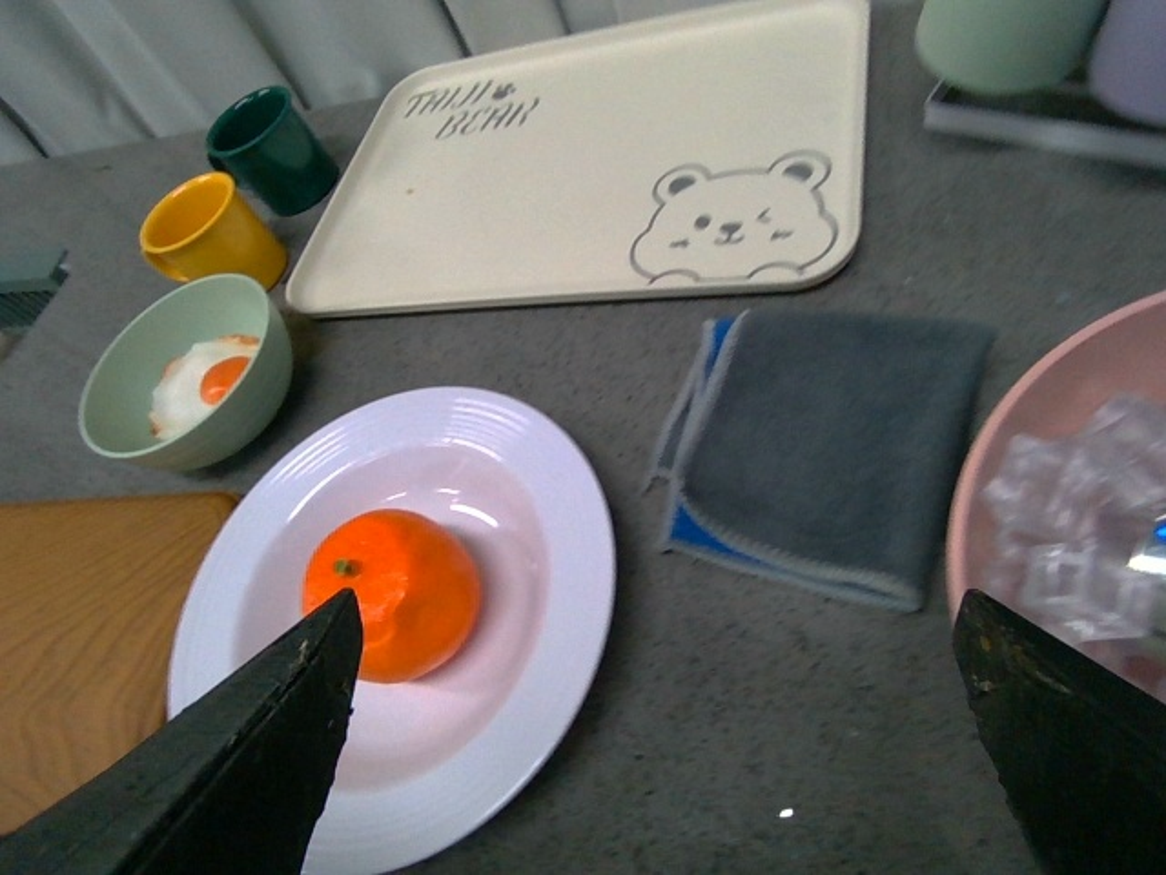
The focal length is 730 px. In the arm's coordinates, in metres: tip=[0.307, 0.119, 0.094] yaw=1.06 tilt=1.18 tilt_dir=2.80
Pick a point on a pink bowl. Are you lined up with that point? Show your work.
Pink bowl: pixel (1115, 356)
Where the gripper would land, going straight down: (812, 826)
Error right in the picture ≈ 0.119 m
Error up in the picture ≈ 0.111 m
Picture right, in the arm's axes = (cos(yaw), sin(yaw)) = (cos(1.06), sin(1.06)) = (0.489, 0.872)
Picture up, in the arm's axes = (-sin(yaw), cos(yaw)) = (-0.872, 0.489)
Move = error right × picture right + error up × picture up = 0.119 × (0.489, 0.872) + 0.111 × (-0.872, 0.489) = (-0.039, 0.158) m
New position = tip + move = (0.307, 0.119) + (-0.039, 0.158) = (0.268, 0.277) m
Length of the move = √((-0.039)² + 0.158²) = 0.163 m
Lined up (within 0.02 m)? 0.163 ≥ 0.02, so no
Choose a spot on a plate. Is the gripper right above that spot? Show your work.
Plate: pixel (443, 746)
Where the gripper would land, going straight down: (812, 826)
Error right in the picture ≈ -0.139 m
Error up in the picture ≈ 0.031 m
Picture right, in the arm's axes = (cos(yaw), sin(yaw)) = (cos(1.06), sin(1.06)) = (0.489, 0.872)
Picture up, in the arm's axes = (-sin(yaw), cos(yaw)) = (-0.872, 0.489)
Move = error right × picture right + error up × picture up = -0.139 × (0.489, 0.872) + 0.031 × (-0.872, 0.489) = (-0.095, -0.106) m
New position = tip + move = (0.307, 0.119) + (-0.095, -0.106) = (0.212, 0.013) m
Length of the move = √((-0.095)² + (-0.106)²) = 0.142 m
Lined up (within 0.02 m)? 0.142 ≥ 0.02, so no
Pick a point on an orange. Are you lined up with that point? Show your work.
Orange: pixel (410, 573)
Where the gripper would land, going straight down: (812, 826)
Error right in the picture ≈ -0.137 m
Error up in the picture ≈ 0.088 m
Picture right, in the arm's axes = (cos(yaw), sin(yaw)) = (cos(1.06), sin(1.06)) = (0.489, 0.872)
Picture up, in the arm's axes = (-sin(yaw), cos(yaw)) = (-0.872, 0.489)
Move = error right × picture right + error up × picture up = -0.137 × (0.489, 0.872) + 0.088 × (-0.872, 0.489) = (-0.144, -0.076) m
New position = tip + move = (0.307, 0.119) + (-0.144, -0.076) = (0.163, 0.043) m
Length of the move = √((-0.144)² + (-0.076)²) = 0.163 m
Lined up (within 0.02 m)? 0.163 ≥ 0.02, so no
